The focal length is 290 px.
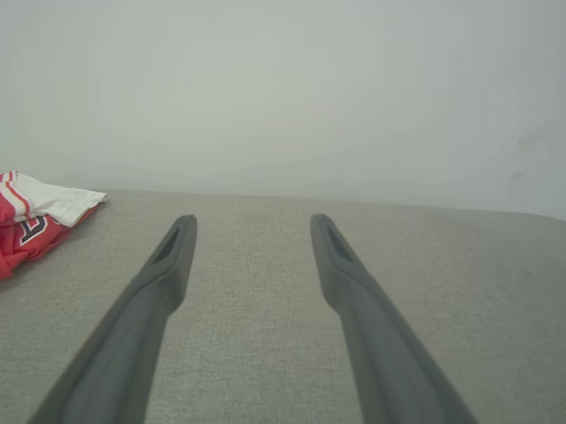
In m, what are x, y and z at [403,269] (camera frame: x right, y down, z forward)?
(0.139, 0.067, 0.345)

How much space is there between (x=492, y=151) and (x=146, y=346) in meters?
0.886

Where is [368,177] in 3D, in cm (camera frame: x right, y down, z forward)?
(20.8, -8.5, 71.8)

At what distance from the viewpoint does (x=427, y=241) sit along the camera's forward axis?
16.30 inches

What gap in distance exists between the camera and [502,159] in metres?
0.747

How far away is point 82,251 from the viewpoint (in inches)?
11.77

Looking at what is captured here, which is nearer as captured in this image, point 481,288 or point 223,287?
point 223,287

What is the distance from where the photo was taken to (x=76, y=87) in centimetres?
53.4

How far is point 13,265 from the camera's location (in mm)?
243

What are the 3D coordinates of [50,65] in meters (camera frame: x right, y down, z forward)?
(-0.455, -0.288, 0.509)

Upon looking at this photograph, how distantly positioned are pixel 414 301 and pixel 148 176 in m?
0.588

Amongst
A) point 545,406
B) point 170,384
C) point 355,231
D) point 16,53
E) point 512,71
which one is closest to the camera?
point 170,384

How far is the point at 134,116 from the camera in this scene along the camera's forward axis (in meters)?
0.577

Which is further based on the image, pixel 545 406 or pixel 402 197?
pixel 402 197

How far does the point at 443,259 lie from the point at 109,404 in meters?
0.400

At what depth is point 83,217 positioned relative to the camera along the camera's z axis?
34.0 cm

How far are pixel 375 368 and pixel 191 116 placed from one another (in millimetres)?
622

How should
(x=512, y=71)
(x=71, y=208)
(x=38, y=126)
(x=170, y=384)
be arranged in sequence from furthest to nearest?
(x=512, y=71) > (x=38, y=126) > (x=71, y=208) > (x=170, y=384)

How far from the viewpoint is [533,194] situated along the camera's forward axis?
0.813m

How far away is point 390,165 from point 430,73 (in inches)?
8.46

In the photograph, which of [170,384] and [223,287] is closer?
[170,384]

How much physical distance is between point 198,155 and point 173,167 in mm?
67

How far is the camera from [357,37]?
1.862 feet
